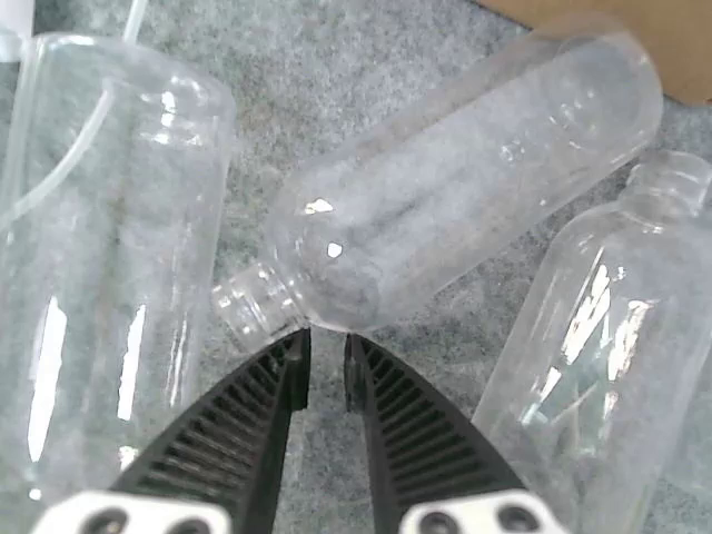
If I'm looking through this camera, how far away is point (127, 315)? Measure in m. Round it. Number only. Answer: 0.13
how far is it point (127, 315) to point (581, 89)
Measure in m. Round it. Number only. Answer: 0.15
the depth at point (127, 248)? Measure in m. Round it. Number only. Answer: 0.14
